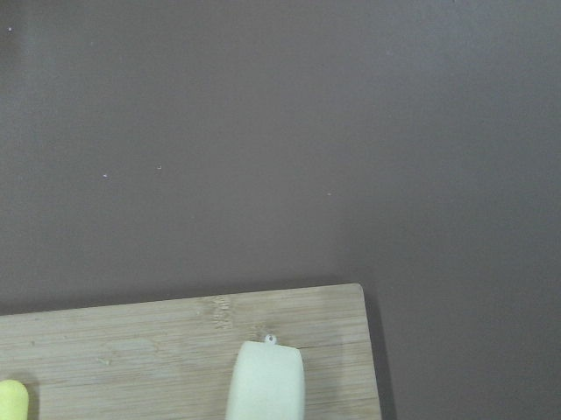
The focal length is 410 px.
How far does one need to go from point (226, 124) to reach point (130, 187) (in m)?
0.078

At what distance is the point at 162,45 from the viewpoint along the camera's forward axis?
0.294 meters

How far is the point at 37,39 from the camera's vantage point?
11.45 inches

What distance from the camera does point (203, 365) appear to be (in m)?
0.232

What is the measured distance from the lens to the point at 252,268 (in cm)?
26.2

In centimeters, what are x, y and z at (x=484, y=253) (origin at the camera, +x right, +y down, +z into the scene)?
(13.5, 2.7, 27.0)

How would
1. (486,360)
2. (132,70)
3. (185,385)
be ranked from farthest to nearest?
(132,70), (486,360), (185,385)

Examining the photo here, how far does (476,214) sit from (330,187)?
0.101m

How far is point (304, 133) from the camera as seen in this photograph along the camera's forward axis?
0.929 feet

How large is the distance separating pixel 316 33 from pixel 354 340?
217mm

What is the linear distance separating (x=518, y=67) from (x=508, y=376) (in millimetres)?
218

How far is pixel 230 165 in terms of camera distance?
276 mm

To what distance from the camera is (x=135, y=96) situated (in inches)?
11.20

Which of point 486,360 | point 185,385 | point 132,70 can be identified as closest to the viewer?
point 185,385

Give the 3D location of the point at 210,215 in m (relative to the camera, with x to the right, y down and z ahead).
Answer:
(-0.046, 0.002, 0.269)

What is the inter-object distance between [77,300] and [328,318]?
0.155 m

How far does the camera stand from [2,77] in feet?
0.931

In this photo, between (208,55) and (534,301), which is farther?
(208,55)

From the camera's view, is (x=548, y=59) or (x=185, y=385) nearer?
(x=185, y=385)

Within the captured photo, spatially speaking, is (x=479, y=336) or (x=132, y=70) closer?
(x=479, y=336)

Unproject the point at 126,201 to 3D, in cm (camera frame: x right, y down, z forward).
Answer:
(-10.2, -0.7, 26.9)

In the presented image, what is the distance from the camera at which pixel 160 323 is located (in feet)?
0.774

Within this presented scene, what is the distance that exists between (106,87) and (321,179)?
16.4 centimetres
